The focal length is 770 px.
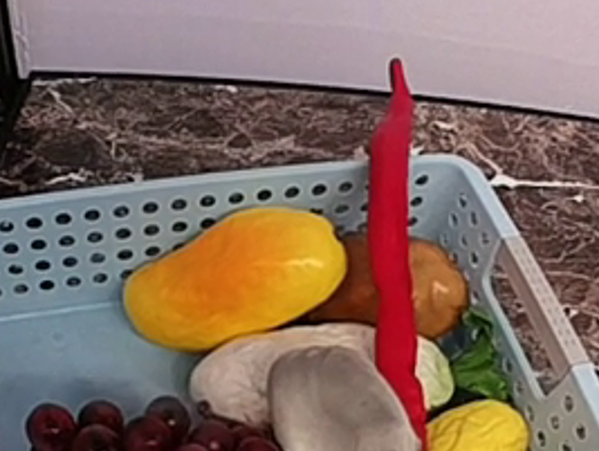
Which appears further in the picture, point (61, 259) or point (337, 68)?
point (337, 68)

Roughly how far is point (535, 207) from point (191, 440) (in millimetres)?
322

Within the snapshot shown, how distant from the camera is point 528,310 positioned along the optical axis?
1.188 feet

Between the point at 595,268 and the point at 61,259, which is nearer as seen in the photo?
the point at 61,259

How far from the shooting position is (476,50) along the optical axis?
0.595 meters

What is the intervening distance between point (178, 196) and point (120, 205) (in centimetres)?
3.0

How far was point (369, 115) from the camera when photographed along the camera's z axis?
578 mm

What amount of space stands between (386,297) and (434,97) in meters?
0.306

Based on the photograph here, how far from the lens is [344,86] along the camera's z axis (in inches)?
24.25

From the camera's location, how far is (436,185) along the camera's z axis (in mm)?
425

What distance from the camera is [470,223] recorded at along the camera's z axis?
40.8 cm

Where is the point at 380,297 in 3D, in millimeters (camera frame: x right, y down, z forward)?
(37, 33, 355)

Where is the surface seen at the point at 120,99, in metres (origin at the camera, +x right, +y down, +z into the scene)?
(-0.134, -0.096, 0.564)

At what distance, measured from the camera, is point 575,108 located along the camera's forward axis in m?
0.628

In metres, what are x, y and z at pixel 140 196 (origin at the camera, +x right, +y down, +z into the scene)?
(-0.080, -0.015, 0.381)

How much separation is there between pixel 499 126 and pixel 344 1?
15.4cm

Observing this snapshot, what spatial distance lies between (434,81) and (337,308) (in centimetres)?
28.9

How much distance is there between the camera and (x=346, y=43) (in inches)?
23.30

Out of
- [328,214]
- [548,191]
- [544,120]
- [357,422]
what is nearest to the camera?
[357,422]

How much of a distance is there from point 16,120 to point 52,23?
93 millimetres

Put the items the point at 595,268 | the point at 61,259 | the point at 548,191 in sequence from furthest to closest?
1. the point at 548,191
2. the point at 595,268
3. the point at 61,259

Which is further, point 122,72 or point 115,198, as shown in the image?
point 122,72

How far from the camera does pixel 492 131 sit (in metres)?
0.582
